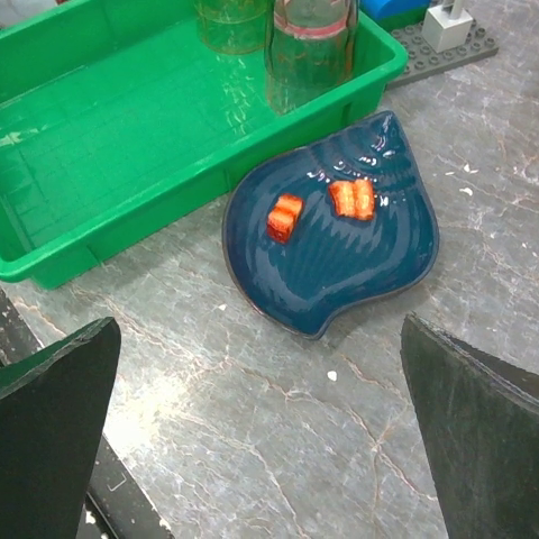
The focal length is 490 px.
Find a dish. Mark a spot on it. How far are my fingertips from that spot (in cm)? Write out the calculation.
Where the fingertips would meet: pixel (258, 326), depth ~ 14.9 cm
Dish: pixel (349, 261), depth ~ 38.2 cm
Forward = object depth - fingertip depth = 38.2 - 14.9 = 23.3 cm
Right of the fingertips ~ 7.0 cm
Down from the fingertips ~ -2.4 cm
Total distance = sqrt(forward**2 + right**2 + down**2) = sqrt(23.3**2 + 7.0**2 + (-2.4)**2) = 24.4 cm
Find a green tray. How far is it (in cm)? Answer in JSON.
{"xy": [101, 124], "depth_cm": 46.5}
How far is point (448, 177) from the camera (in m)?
0.43
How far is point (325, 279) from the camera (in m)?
0.38
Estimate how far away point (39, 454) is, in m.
0.10
